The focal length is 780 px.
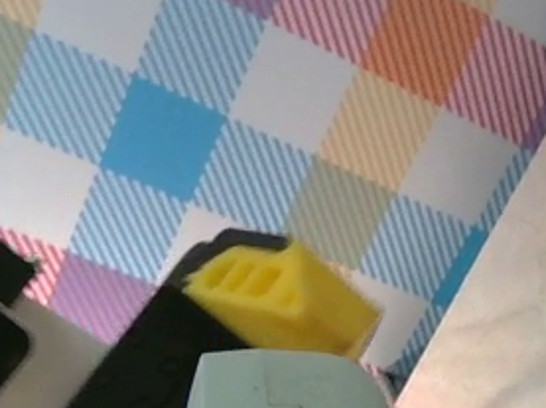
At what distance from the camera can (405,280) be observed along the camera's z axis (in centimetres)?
76.6

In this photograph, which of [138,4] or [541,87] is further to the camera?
[541,87]

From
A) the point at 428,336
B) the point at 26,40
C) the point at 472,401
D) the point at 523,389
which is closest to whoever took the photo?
the point at 523,389

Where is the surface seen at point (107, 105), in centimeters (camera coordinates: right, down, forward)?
(-14.3, -8.3, 69.5)

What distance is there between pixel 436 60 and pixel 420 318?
25.3 centimetres

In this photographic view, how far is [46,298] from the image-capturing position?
0.739 meters

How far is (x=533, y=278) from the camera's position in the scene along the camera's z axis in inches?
23.44

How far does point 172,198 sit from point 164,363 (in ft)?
1.598

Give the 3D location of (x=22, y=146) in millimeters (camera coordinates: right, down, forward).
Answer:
(-219, -48, 699)

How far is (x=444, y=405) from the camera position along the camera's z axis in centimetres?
63.7

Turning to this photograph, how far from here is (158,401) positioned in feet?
0.779

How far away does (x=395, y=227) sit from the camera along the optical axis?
2.458ft

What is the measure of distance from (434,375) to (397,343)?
113 millimetres

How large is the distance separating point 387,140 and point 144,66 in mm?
226

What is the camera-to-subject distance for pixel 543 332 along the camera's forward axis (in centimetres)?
55.1

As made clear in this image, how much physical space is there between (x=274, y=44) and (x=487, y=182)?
0.787 ft

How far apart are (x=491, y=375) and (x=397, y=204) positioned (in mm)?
209

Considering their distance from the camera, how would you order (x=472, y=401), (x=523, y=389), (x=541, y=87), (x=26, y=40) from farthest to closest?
1. (x=541, y=87)
2. (x=26, y=40)
3. (x=472, y=401)
4. (x=523, y=389)

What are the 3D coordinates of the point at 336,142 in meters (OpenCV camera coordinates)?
(0.058, -0.054, 0.721)

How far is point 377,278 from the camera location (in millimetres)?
763

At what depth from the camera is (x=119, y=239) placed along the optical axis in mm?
728

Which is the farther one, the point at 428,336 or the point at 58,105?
the point at 428,336
